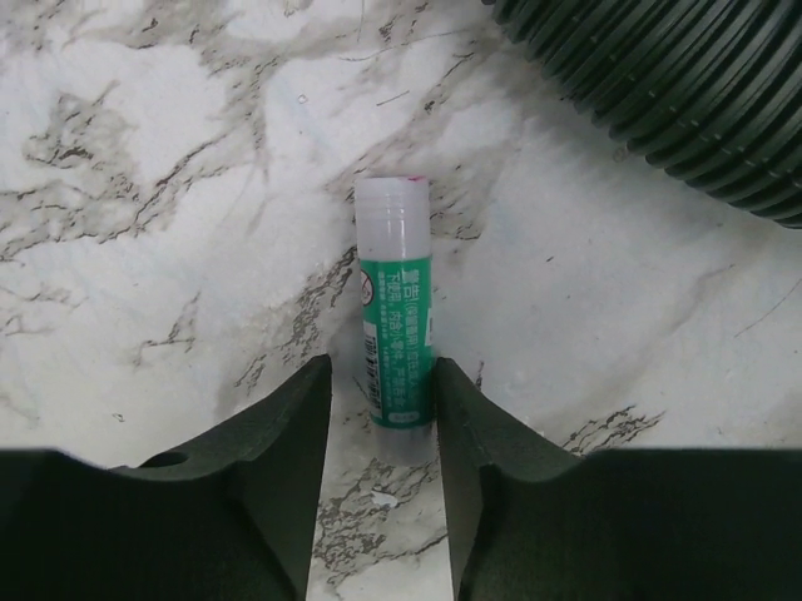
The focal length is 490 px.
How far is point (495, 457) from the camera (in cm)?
7.5
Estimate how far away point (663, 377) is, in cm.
15.0
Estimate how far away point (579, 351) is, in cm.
15.0
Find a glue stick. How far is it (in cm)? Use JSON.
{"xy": [394, 238], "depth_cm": 12.4}
